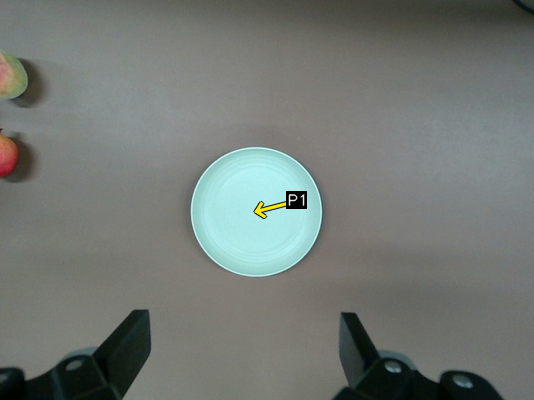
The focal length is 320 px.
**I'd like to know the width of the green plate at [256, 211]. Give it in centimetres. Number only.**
23.0

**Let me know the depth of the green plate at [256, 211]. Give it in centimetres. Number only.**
57.6

